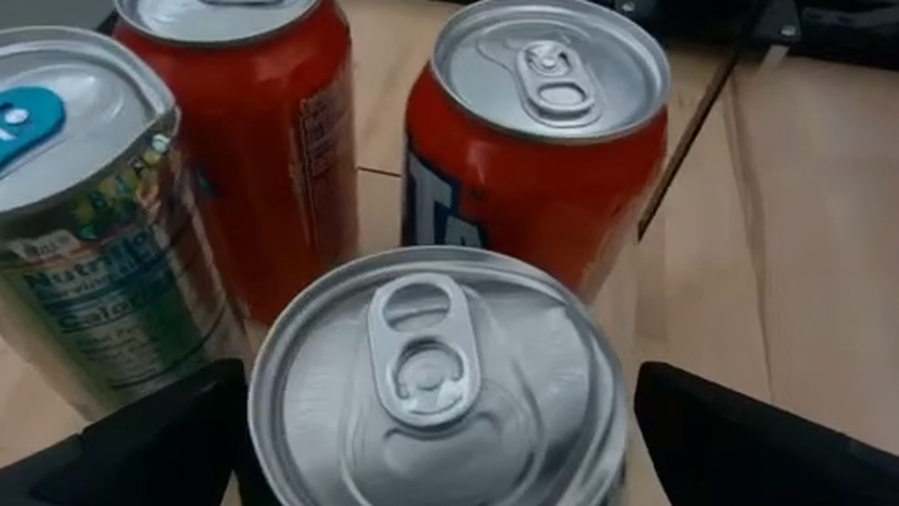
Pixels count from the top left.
Input: On screen, relative to the red can @ (542, 87), is the silver can @ (17, 164) up or down? Answer in JSON.
Output: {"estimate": "down"}
Input: The red can @ (542, 87) doesn't move. Which way, right or left, does the silver can @ (17, 164) need to travel in the image to reach it? Answer in JSON.
Output: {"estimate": "right"}
